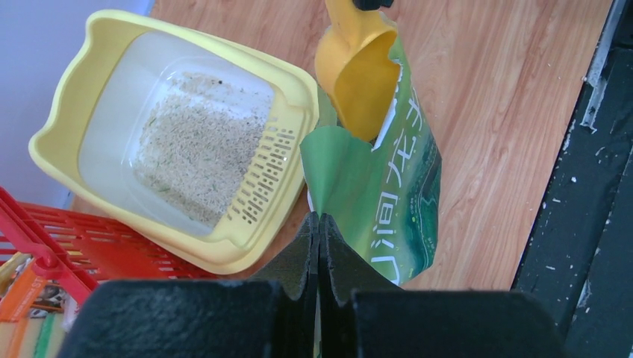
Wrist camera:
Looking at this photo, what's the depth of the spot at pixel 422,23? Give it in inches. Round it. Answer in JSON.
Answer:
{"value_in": 18}
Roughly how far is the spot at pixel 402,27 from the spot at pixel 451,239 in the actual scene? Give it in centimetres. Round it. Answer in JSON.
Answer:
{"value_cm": 30}
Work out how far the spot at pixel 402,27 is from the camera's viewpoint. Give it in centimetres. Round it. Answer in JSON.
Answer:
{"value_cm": 46}
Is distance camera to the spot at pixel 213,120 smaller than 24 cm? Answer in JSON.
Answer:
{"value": false}
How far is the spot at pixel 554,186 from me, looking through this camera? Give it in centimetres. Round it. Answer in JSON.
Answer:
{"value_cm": 38}
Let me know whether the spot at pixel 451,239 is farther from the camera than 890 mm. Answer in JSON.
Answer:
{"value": false}
